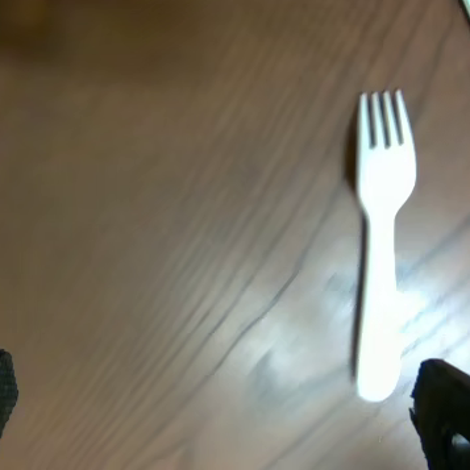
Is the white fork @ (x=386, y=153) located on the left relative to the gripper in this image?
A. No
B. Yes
A. No
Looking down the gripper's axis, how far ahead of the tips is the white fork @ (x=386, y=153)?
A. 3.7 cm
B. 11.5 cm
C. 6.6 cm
B. 11.5 cm
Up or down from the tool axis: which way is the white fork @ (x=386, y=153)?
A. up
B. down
A. up
